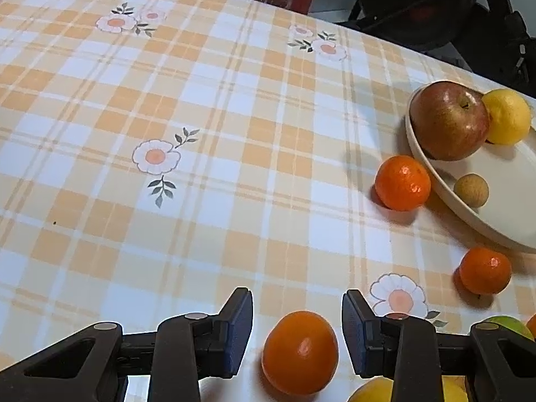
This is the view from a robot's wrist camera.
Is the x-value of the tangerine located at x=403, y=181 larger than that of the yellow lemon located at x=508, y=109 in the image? No.
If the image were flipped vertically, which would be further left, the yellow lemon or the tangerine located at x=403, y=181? The tangerine.
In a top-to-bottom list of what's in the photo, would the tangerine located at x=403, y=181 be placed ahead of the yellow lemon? No.
